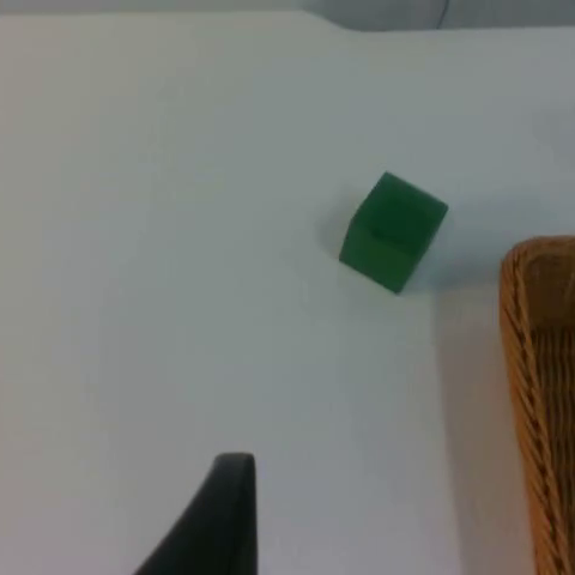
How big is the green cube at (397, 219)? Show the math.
Actual size ≈ 6.6 cm
Opposite edges: (366, 274), (415, 188)
Size in the image = √((415 − 366)² + (274 − 188)²) = 99 px
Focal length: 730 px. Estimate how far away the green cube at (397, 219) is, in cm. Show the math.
Depth = focal length × actual size ÷ size in the image = 730 × 6.6 ÷ 99 = 48.7 cm
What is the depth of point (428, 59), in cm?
62.0
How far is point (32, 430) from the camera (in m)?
0.435
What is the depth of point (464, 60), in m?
0.623
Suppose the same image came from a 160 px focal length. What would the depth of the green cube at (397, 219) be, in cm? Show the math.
Depth = focal length × actual size ÷ size in the image = 160 × 6.6 ÷ 99 = 10.7 cm
